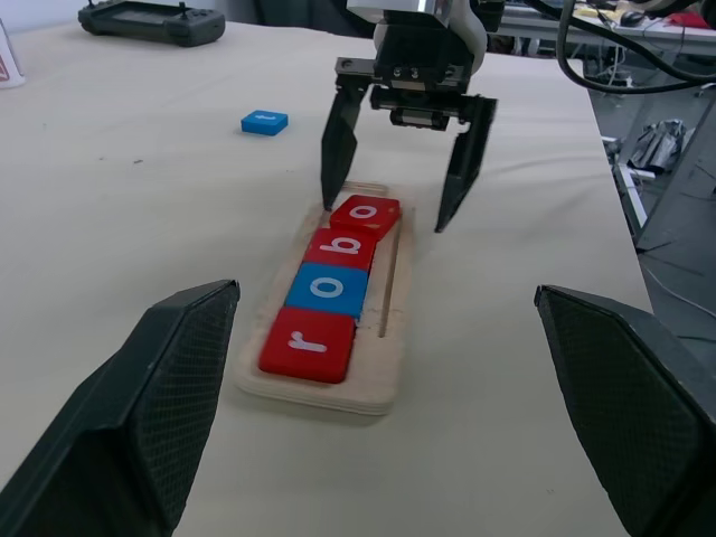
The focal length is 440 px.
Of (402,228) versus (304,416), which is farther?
(402,228)

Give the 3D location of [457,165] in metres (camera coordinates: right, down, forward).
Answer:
(0.053, -0.058, 0.239)

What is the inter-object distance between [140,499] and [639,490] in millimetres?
75

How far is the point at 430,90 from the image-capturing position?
0.761ft

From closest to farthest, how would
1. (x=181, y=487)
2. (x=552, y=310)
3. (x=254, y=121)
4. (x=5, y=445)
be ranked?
(x=181, y=487), (x=552, y=310), (x=5, y=445), (x=254, y=121)

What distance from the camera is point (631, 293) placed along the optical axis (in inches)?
9.26

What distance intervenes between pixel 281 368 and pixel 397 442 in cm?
5.1

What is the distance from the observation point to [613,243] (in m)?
0.276

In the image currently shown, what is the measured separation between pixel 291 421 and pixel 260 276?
0.298 feet

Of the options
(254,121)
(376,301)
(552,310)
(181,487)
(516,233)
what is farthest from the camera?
(254,121)

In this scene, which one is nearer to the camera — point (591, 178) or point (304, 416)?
point (304, 416)

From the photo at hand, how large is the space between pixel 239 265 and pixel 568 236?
0.204m

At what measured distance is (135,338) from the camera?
0.068 m

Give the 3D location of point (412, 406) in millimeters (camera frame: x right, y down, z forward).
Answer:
(21, 53, 172)

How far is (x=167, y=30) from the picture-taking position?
578mm

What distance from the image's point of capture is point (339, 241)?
23.5cm

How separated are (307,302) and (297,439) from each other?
5.9 cm

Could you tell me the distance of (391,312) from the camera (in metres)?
0.203

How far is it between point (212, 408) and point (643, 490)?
7.5cm

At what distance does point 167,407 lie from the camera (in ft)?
0.215

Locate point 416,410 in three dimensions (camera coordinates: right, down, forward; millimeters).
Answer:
(23, 54, 171)

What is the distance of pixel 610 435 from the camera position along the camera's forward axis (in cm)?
7.4

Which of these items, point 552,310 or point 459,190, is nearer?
point 552,310
